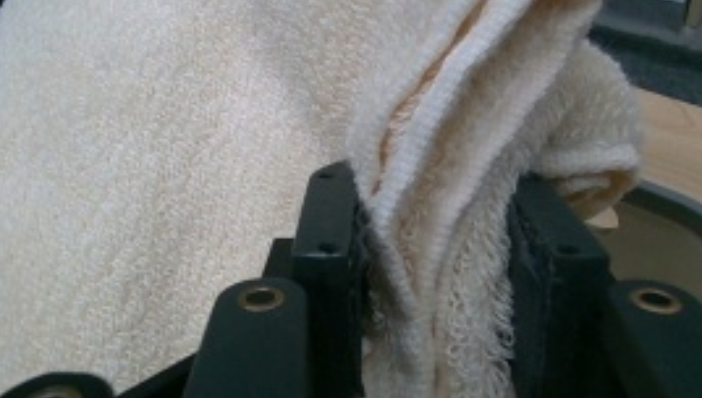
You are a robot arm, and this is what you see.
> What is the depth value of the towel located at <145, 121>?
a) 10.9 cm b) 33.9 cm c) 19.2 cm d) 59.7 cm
a)
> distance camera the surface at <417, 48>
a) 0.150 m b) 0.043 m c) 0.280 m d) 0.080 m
d)
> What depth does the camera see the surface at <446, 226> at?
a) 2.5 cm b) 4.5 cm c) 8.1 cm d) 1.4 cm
c)
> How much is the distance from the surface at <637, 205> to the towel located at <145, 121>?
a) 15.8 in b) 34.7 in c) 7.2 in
c)
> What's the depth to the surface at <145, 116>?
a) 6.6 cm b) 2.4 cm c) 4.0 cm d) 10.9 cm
d)
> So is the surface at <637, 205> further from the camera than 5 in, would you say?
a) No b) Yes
b)
